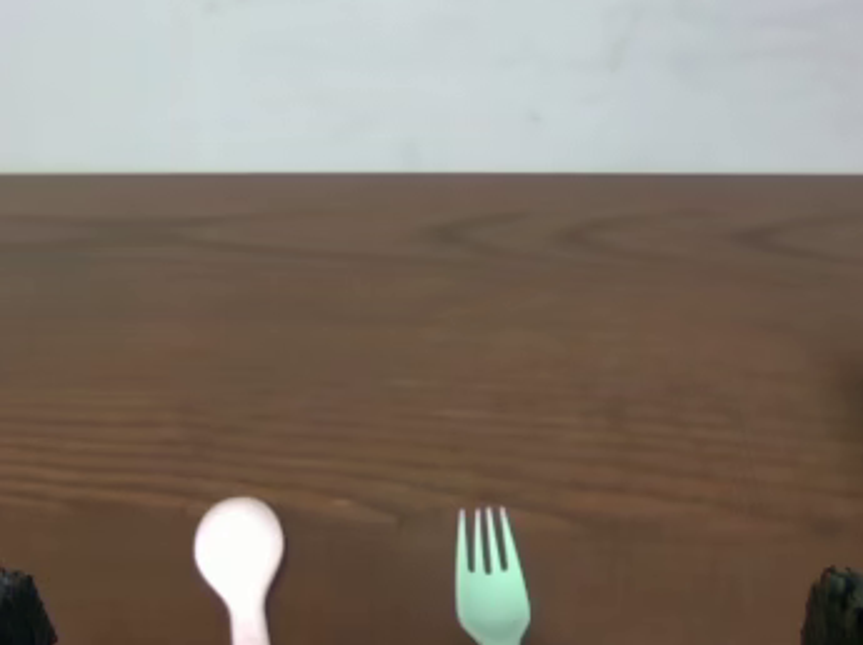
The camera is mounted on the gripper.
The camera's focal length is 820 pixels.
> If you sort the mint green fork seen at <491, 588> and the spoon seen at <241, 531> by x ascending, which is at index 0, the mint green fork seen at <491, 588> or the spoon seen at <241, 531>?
The spoon.
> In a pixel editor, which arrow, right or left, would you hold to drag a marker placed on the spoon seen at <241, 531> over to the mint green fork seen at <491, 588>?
Right.
